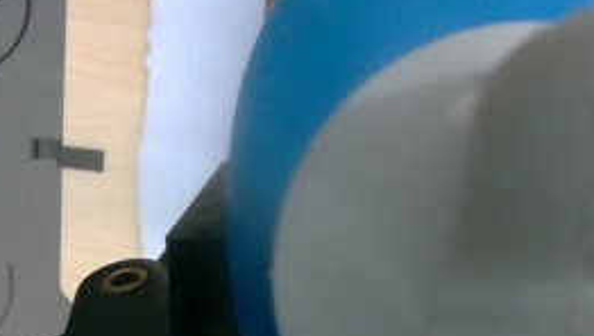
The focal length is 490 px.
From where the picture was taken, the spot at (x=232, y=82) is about 46.1 cm away.
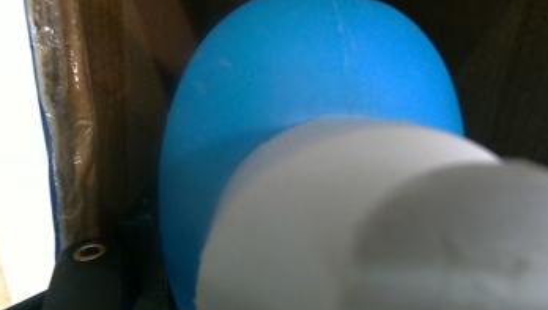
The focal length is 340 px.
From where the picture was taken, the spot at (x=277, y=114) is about 7.6 cm away.
